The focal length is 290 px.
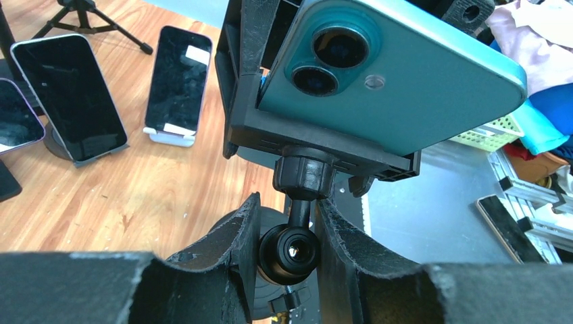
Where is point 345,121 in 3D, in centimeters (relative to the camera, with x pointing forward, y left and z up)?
(11.6, -2.1, 1.7)

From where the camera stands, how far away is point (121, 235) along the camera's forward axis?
0.354m

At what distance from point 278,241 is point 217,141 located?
39.7 centimetres

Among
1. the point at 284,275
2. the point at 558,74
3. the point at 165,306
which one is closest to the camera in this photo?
the point at 165,306

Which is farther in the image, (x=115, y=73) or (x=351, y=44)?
(x=115, y=73)

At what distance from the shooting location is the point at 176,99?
1.332ft

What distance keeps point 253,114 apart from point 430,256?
494mm

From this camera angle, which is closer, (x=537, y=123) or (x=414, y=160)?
(x=414, y=160)

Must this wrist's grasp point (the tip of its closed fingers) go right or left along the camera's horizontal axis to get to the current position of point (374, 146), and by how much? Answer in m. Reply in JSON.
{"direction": "right", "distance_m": 0.037}

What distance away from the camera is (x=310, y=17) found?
80 mm

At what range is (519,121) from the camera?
0.773 meters

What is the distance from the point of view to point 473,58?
0.082 metres

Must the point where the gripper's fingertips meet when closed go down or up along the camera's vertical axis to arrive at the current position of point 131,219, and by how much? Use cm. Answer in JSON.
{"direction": "down", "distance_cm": 5.2}

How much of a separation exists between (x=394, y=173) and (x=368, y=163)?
2.1 centimetres

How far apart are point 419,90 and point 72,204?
413 millimetres

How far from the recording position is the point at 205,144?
0.476 m

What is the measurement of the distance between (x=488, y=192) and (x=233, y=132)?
0.736 m

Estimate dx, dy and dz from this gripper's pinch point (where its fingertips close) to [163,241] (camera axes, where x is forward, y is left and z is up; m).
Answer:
(0.218, 0.161, -0.079)

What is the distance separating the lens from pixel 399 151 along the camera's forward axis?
0.129 m

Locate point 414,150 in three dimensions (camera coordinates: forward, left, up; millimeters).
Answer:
(127, -53, 6)

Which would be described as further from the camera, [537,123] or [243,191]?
[537,123]

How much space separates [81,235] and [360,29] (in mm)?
392

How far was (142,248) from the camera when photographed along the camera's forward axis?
0.355 meters

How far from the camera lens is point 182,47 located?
0.404 m

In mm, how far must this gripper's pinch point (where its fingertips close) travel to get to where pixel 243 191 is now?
310

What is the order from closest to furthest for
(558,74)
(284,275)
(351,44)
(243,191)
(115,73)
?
(351,44) → (284,275) → (243,191) → (115,73) → (558,74)

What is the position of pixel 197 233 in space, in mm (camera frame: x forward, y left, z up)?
(388, 125, -91)
